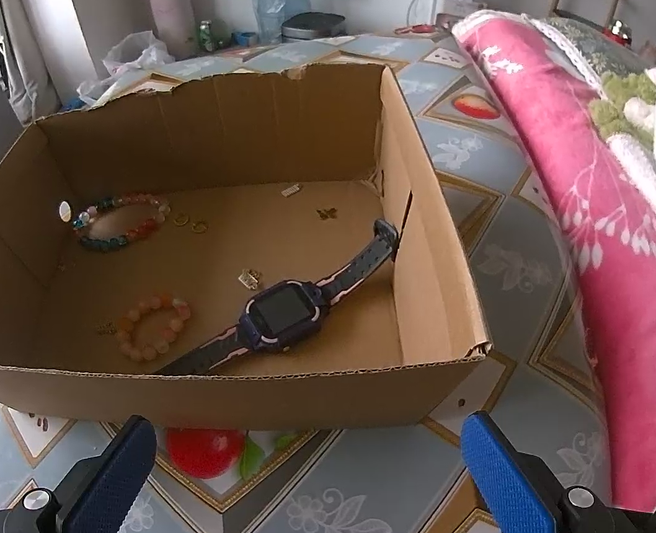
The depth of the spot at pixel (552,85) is 0.41 meters.
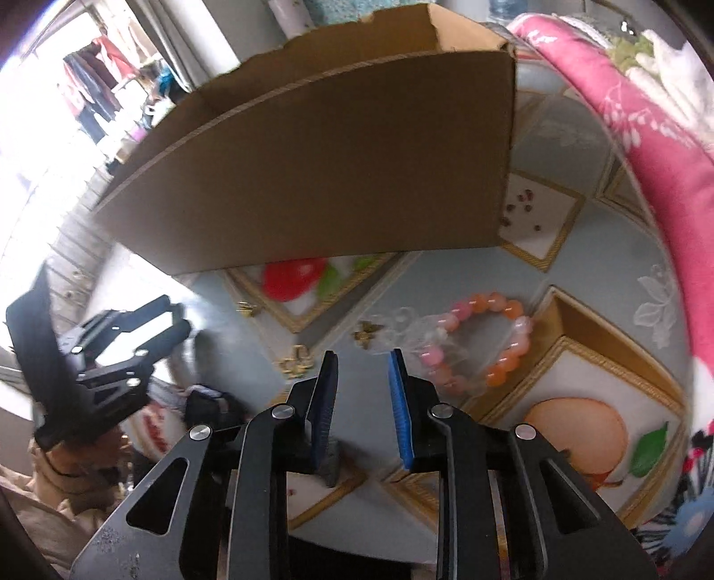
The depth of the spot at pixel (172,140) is 0.21 meters.
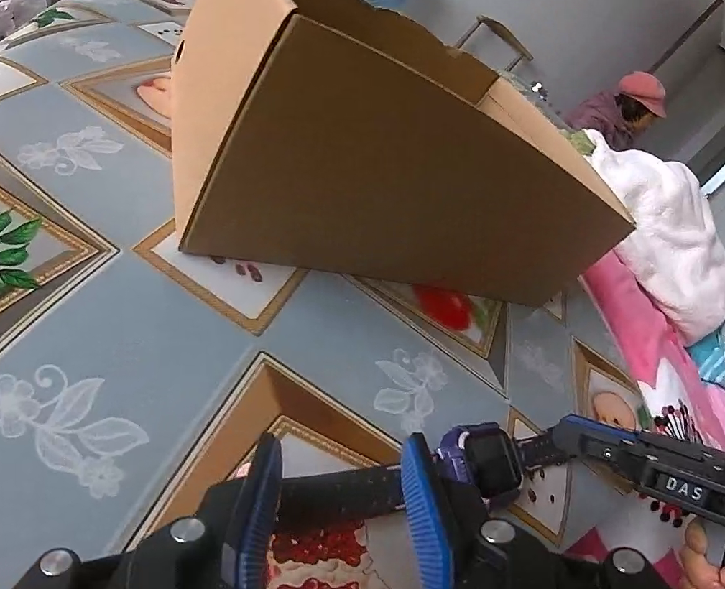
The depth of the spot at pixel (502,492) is 0.18 meters.
